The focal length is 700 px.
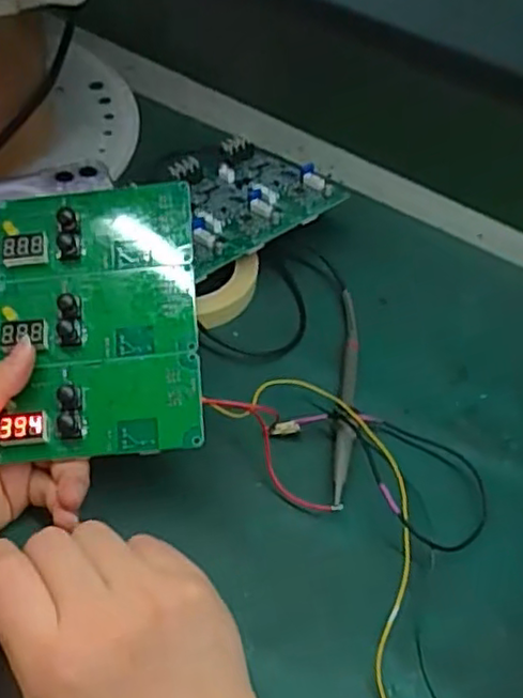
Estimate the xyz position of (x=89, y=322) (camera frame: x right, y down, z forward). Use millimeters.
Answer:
(-89, -13, 362)

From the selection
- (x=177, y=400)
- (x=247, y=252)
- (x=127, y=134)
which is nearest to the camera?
(x=177, y=400)

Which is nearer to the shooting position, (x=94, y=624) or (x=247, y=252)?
(x=94, y=624)

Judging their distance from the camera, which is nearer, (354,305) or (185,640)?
(185,640)

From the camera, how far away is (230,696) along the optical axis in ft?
0.833

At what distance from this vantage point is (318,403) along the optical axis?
1.351 ft

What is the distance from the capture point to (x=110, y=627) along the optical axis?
234mm

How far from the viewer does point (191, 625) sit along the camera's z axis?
0.251 meters

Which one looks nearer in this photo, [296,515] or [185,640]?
[185,640]

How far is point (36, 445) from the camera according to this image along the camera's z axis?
0.337m

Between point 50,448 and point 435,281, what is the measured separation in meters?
0.293

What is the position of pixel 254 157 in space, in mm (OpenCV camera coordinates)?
(-7, -139, 547)

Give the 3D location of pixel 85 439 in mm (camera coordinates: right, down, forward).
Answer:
(-87, 45, 339)

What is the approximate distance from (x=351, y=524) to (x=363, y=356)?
0.120 metres

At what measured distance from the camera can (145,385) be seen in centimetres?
35.0

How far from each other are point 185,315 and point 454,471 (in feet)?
0.583

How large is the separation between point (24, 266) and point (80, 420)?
0.093 m

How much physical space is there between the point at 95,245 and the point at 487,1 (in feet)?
2.135

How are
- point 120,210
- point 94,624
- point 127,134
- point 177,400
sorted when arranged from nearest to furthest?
point 94,624 → point 177,400 → point 120,210 → point 127,134

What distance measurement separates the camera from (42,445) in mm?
337

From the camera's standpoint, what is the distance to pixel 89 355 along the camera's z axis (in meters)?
0.358

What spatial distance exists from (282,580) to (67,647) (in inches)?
5.92

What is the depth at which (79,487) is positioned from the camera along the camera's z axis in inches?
12.72
